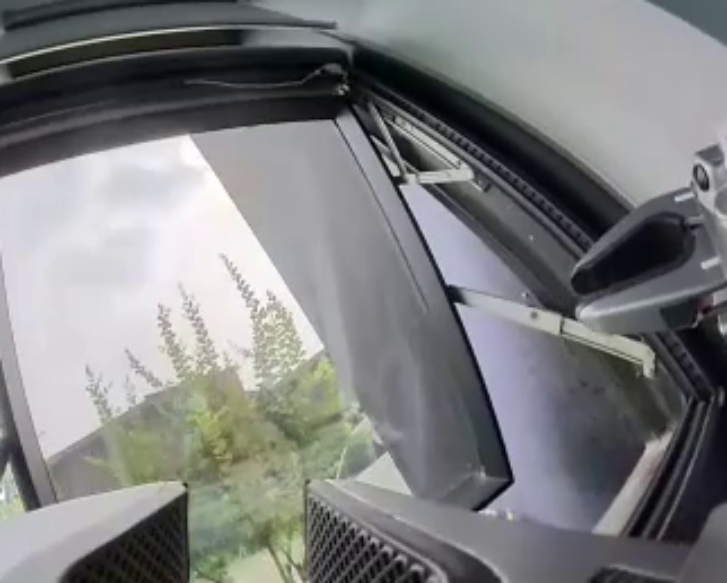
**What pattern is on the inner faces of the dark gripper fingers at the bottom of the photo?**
They have a criss-cross diamond grid pattern.

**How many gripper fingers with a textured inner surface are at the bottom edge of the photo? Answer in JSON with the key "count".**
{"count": 2}

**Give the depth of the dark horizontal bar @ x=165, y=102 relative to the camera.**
Roughly 44.1 cm.

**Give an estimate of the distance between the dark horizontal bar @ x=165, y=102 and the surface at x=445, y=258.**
53.1 cm

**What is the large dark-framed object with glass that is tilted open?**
It is a window.

